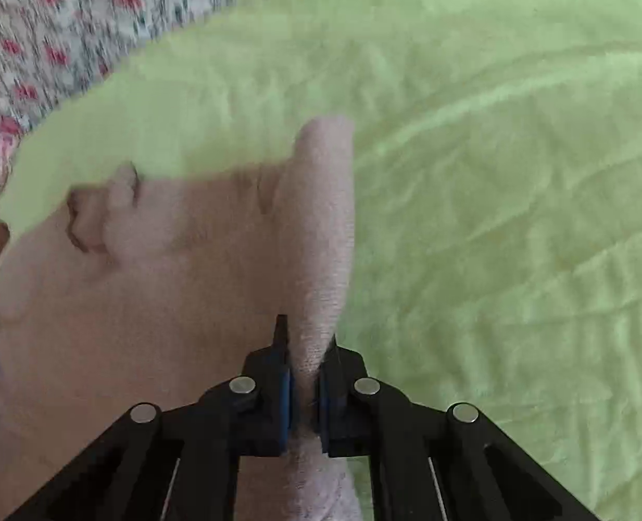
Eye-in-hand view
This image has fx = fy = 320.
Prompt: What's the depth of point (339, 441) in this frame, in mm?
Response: 69 millimetres

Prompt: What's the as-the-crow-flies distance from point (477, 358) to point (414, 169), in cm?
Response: 9.5 centimetres

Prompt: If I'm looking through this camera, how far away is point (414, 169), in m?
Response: 0.152 metres

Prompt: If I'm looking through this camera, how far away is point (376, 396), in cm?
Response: 7.7 centimetres

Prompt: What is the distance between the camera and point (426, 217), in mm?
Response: 139 millimetres

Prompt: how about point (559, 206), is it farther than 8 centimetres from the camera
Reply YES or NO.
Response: YES

